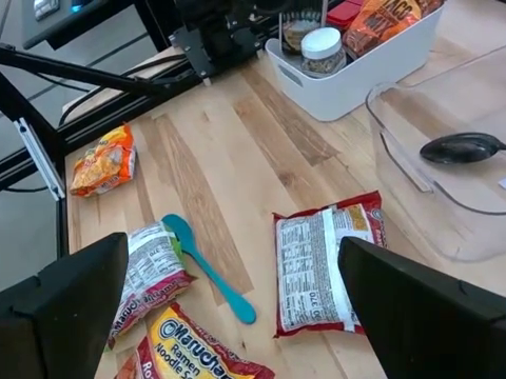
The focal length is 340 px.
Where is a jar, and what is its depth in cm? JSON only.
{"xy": [324, 56], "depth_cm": 40.6}
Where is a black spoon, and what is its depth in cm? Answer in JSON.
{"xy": [462, 147], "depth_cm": 36.6}
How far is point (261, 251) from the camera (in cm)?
40.2
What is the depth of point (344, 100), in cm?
45.2
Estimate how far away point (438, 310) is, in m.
0.067
